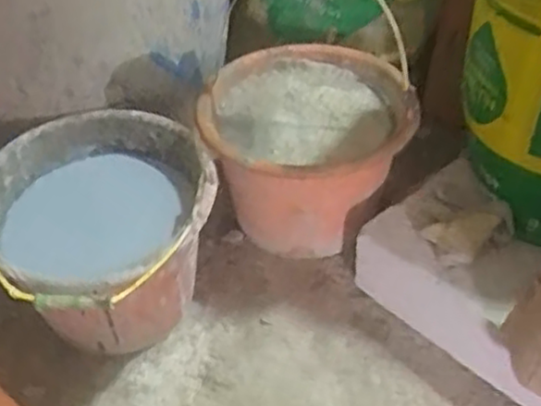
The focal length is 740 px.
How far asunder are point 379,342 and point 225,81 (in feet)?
1.316

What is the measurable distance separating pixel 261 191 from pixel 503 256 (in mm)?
288

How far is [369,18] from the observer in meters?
1.035

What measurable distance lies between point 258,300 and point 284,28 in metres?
0.440

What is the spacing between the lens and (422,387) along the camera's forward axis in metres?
0.825

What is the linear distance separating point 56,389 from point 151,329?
13.3 cm

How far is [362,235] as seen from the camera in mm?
875

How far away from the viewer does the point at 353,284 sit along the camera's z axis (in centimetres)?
95.0

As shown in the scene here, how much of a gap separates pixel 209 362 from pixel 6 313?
300 millimetres

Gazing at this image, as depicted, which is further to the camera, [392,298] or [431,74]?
[431,74]

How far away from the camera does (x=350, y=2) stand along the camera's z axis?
1043mm

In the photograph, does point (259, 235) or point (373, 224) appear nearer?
point (373, 224)

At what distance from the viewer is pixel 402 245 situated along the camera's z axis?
2.812 feet

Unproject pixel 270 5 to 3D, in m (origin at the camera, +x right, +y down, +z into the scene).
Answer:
(0.000, -0.301, 1.138)

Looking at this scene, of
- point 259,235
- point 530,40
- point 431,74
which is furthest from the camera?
point 431,74

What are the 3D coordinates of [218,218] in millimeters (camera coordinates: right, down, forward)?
(-72, 22, 1031)

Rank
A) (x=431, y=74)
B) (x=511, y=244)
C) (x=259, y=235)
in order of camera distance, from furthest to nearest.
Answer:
(x=431, y=74) → (x=259, y=235) → (x=511, y=244)

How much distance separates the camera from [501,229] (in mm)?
853

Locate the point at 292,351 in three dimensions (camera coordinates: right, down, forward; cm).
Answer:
(2.6, 17.8, 87.9)

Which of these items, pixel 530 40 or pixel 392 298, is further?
pixel 392 298

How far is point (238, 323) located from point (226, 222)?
0.541 ft

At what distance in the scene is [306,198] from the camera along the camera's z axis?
34.62 inches

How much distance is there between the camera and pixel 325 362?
86.4 centimetres
